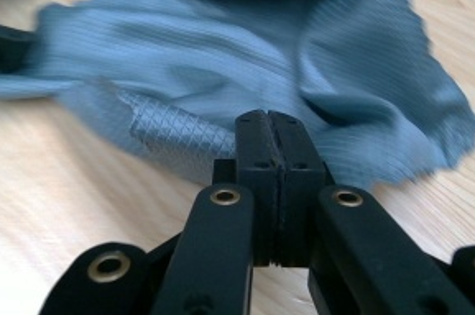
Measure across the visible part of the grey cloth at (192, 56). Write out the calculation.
Real size ~ 22.4 cm
Opposite edges: (38, 30), (468, 103)
Apparent size = sqrt((468 - 38)**2 + (103 - 30)**2) = 436 px
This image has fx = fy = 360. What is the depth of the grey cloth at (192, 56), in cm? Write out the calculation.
Distance from the camera = focal length * real size / apparent size = 360 * 22.4 / 436 = 18.5 cm
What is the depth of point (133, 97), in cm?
15.0
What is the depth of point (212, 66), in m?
0.189
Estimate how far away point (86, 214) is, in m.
0.155
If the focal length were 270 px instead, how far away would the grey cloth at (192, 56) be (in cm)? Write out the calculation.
Distance from the camera = focal length * real size / apparent size = 270 * 22.4 / 436 = 13.9 cm
